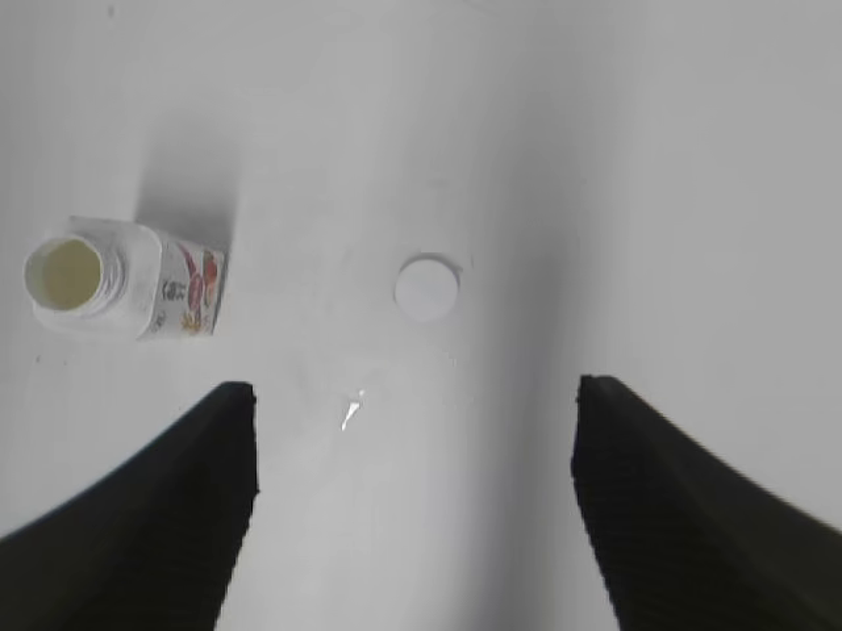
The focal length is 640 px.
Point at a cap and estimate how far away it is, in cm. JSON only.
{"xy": [430, 288], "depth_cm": 39.9}
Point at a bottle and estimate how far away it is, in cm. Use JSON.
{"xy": [125, 279], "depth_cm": 29.7}
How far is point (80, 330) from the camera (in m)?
0.304
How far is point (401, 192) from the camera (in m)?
0.402
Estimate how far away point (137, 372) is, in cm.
40.2
